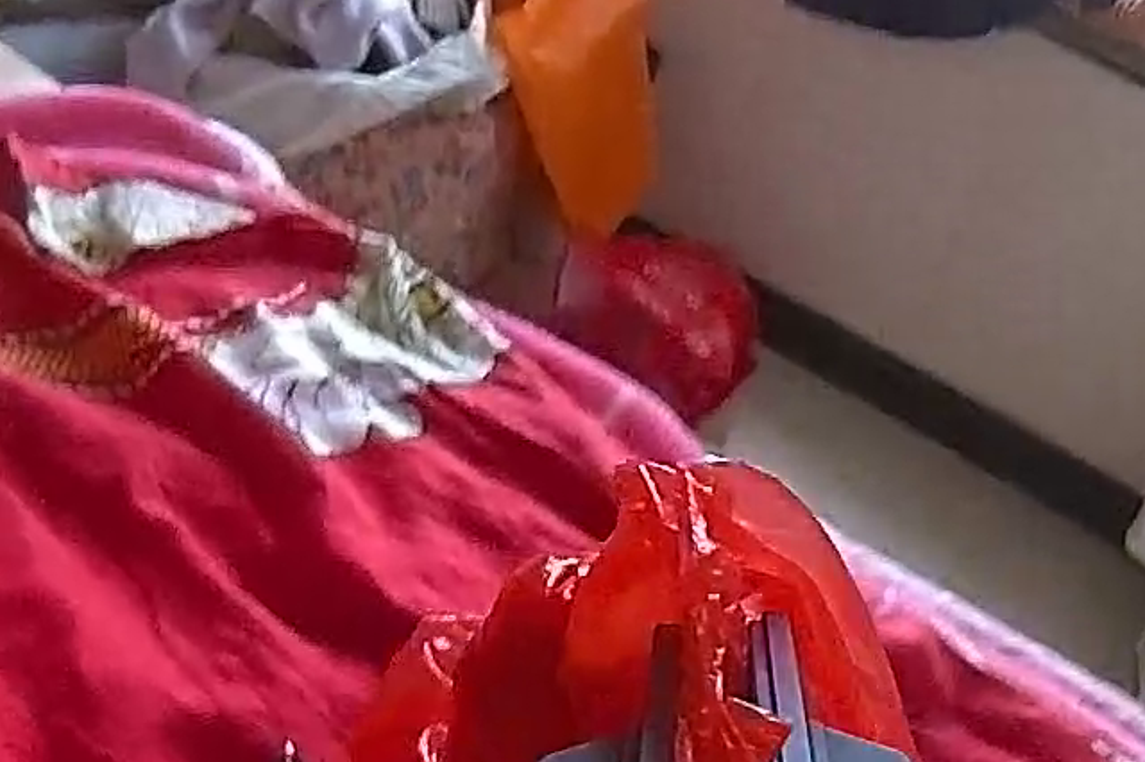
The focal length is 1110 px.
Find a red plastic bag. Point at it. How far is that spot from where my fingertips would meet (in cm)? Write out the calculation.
Where the fingertips would meet: pixel (704, 688), depth ≈ 13.1 cm
Red plastic bag: pixel (661, 308), depth ≈ 156.3 cm
Forward = object depth − fingertip depth = 156.3 − 13.1 = 143.2 cm
Right of the fingertips ≈ -6.4 cm
Down from the fingertips ≈ -16.6 cm
Distance = √(forward² + right² + down²) = √(143.2² + (-6.4)² + (-16.6)²) = 144.3 cm
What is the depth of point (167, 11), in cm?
126.5
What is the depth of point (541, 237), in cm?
162.5
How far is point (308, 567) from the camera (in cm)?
36.3
